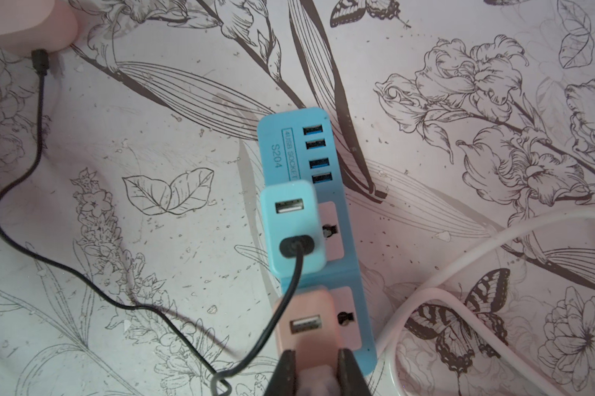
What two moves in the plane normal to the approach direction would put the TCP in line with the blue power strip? 1.5 cm to the left, 5.9 cm up
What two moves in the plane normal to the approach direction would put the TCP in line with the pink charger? 20.7 cm to the left, 12.2 cm up
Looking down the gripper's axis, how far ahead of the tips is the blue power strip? Approximately 11.0 cm
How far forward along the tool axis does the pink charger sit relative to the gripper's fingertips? Approximately 15.6 cm
